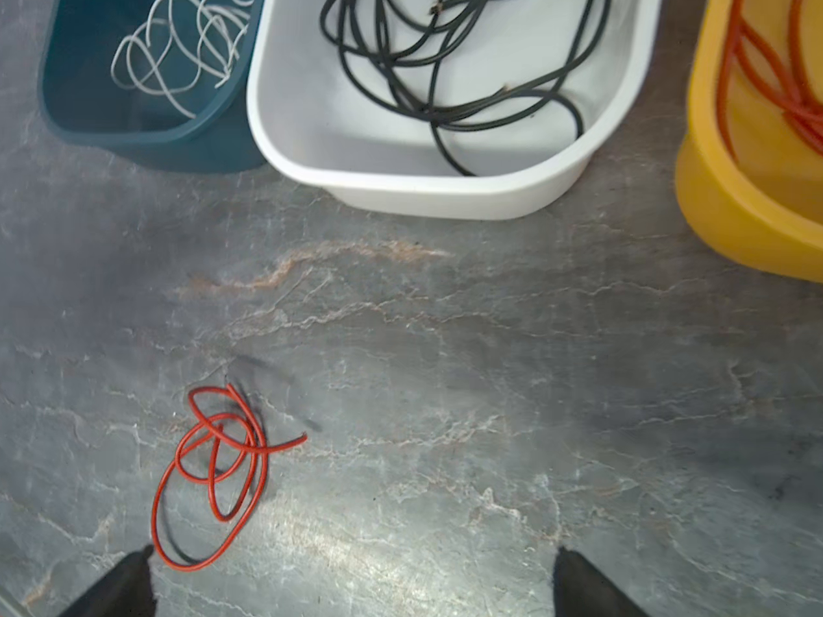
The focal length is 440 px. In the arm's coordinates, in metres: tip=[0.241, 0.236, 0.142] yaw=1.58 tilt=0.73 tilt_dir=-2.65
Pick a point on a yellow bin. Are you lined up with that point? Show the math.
Yellow bin: at (788, 213)
Going straight down, the gripper lands at: (448, 481)
Gap right in the picture ≈ 0.112 m
Gap up in the picture ≈ 0.085 m
Picture right, in the arm's axes = (cos(yaw), sin(yaw)) = (cos(1.58), sin(1.58)) = (-0.009, 1.000)
Picture up, in the arm's axes = (-sin(yaw), cos(yaw)) = (-1.000, -0.009)
Move = gap right * picture right + gap up * picture up = 0.112 * (-0.009, 1.000) + 0.085 * (-1.000, -0.009) = (-0.086, 0.111) m
Goal = tip + move = (0.241, 0.236) + (-0.086, 0.111) = (0.155, 0.347) m
Length of the move = sqrt((-0.086)^2 + 0.111^2) = 0.140 m
Lined up (within 0.02 m)? 0.140 >= 0.02, so no
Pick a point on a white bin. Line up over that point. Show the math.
White bin: at (359, 151)
Going straight down, the gripper lands at: (448, 481)
Gap right in the picture ≈ -0.041 m
Gap up in the picture ≈ 0.168 m
Picture right, in the arm's axes = (cos(yaw), sin(yaw)) = (cos(1.58), sin(1.58)) = (-0.009, 1.000)
Picture up, in the arm's axes = (-sin(yaw), cos(yaw)) = (-1.000, -0.009)
Move = gap right * picture right + gap up * picture up = -0.041 * (-0.009, 1.000) + 0.168 * (-1.000, -0.009) = (-0.168, -0.043) m
Goal = tip + move = (0.241, 0.236) + (-0.168, -0.043) = (0.073, 0.193) m
Length of the move = sqrt((-0.168)^2 + (-0.043)^2) = 0.173 m
Already lined up (within 0.02 m)? 0.173 >= 0.02, so no
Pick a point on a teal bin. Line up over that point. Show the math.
Teal bin: at (113, 119)
Going straight down, the gripper lands at: (448, 481)
Gap right in the picture ≈ -0.220 m
Gap up in the picture ≈ 0.221 m
Picture right, in the arm's axes = (cos(yaw), sin(yaw)) = (cos(1.58), sin(1.58)) = (-0.009, 1.000)
Picture up, in the arm's axes = (-sin(yaw), cos(yaw)) = (-1.000, -0.009)
Move = gap right * picture right + gap up * picture up = -0.220 * (-0.009, 1.000) + 0.221 * (-1.000, -0.009) = (-0.219, -0.222) m
Goal = tip + move = (0.241, 0.236) + (-0.219, -0.222) = (0.022, 0.014) m
Length of the move = sqrt((-0.219)^2 + (-0.222)^2) = 0.312 m
Already lined up (within 0.02 m)? 0.312 >= 0.02, so no
